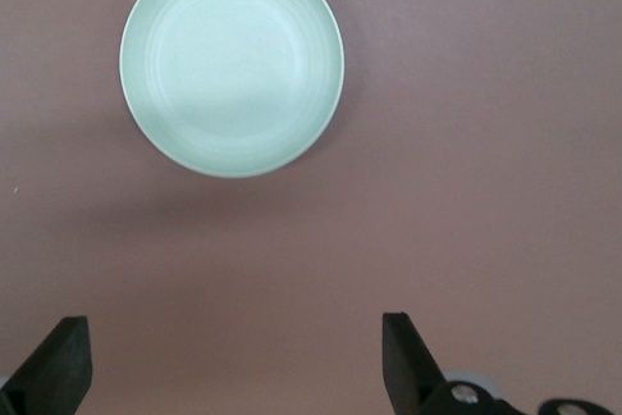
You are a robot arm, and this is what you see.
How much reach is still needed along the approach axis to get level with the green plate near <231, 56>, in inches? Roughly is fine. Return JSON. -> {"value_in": 14}
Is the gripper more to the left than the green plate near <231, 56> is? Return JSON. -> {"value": false}
